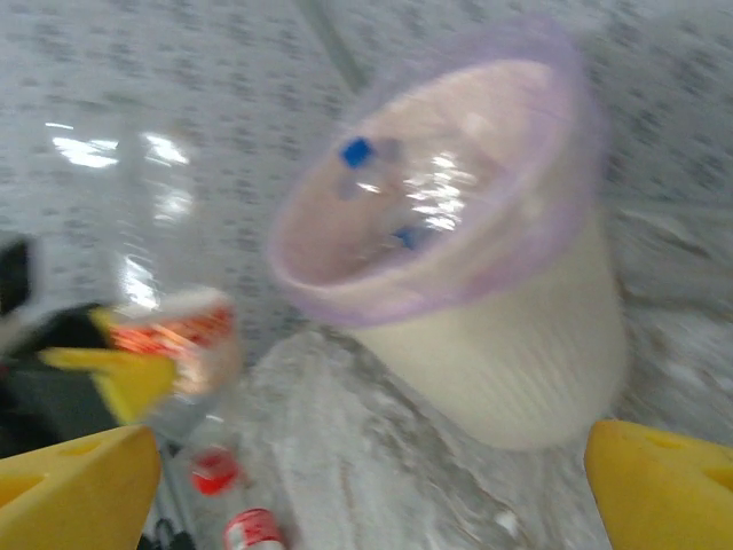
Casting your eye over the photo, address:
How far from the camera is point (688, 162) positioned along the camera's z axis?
523 millimetres

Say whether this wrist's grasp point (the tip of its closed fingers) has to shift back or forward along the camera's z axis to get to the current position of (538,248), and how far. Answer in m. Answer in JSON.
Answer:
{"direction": "forward", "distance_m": 0.178}

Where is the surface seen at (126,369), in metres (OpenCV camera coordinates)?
(-0.126, 0.049, 0.231)

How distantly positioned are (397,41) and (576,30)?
0.295m

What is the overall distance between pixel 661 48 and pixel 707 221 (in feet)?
0.669

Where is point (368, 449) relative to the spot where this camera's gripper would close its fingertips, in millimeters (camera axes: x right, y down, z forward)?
(-1, 184, 470)

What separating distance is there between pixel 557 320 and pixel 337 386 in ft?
1.358

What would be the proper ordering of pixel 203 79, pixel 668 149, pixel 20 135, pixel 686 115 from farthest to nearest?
pixel 203 79 > pixel 20 135 > pixel 668 149 > pixel 686 115

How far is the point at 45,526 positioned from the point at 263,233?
0.786m

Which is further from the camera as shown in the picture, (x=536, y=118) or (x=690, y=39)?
(x=690, y=39)

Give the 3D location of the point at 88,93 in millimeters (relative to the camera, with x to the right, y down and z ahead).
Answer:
(-400, -261, 634)

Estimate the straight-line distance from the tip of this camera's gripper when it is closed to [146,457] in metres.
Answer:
0.046

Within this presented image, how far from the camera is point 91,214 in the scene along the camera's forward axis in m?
0.669

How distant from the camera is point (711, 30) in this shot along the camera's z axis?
410 millimetres

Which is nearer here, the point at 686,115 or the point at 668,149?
the point at 686,115

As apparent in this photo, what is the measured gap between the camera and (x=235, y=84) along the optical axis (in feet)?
2.420

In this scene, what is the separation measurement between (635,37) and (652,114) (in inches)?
3.68

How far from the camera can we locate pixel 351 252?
446mm

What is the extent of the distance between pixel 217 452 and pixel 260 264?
0.332 meters

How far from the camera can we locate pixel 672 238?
52.3 centimetres

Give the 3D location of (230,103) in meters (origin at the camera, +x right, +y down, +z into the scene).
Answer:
(-0.229, -0.286, 0.742)

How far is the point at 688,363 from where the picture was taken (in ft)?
1.395

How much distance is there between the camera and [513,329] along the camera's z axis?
0.310m

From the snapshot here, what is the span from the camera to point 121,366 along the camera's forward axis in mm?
233

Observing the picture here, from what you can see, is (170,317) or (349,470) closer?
(170,317)

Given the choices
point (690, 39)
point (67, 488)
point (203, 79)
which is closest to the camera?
point (67, 488)

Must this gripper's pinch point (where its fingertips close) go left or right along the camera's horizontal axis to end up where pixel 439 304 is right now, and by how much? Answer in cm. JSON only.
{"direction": "right", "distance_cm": 4.3}
